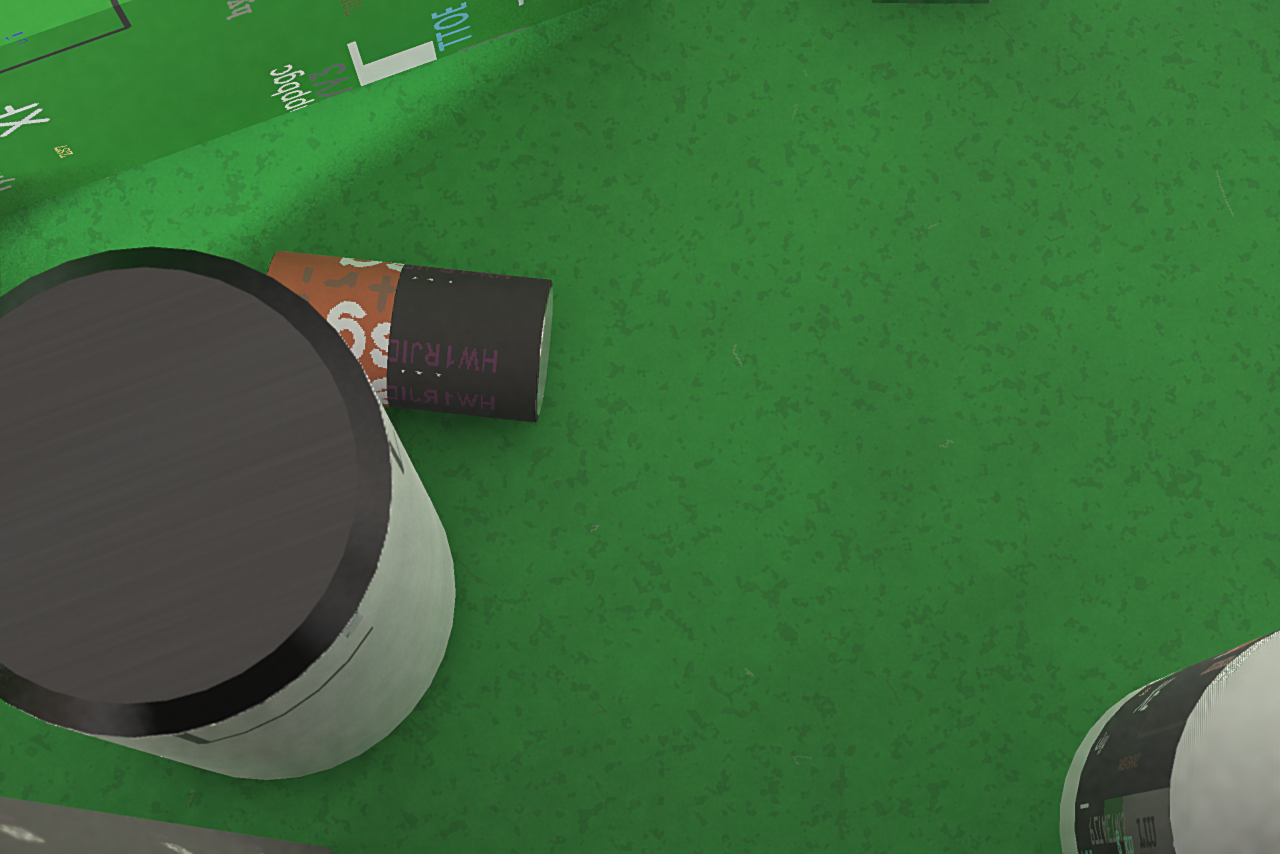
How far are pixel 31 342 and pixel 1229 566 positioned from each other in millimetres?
225

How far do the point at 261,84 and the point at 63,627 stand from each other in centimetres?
15.1

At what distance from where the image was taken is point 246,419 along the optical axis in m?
0.31

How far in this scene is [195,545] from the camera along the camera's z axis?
0.994 feet

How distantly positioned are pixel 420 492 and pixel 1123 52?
0.17 metres

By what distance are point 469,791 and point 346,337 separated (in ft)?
0.28

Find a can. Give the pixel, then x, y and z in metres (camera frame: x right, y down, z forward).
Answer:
(207, 520), at (-0.056, 0.012, 0.304)

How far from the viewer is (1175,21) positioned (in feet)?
1.47

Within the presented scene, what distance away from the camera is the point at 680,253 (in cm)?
43.7

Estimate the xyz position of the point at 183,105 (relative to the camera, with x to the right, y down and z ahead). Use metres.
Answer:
(-0.082, -0.058, 0.420)

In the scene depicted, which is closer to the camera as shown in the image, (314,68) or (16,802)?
(16,802)

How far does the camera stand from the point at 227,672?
30.0 cm

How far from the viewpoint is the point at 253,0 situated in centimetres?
38.8

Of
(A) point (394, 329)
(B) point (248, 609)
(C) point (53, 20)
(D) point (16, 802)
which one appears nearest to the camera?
(D) point (16, 802)

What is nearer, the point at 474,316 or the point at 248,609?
the point at 248,609

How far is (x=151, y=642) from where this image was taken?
300 mm

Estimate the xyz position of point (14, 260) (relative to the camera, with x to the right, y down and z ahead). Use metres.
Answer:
(-0.117, -0.031, 0.437)

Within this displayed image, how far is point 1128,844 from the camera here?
0.36 m
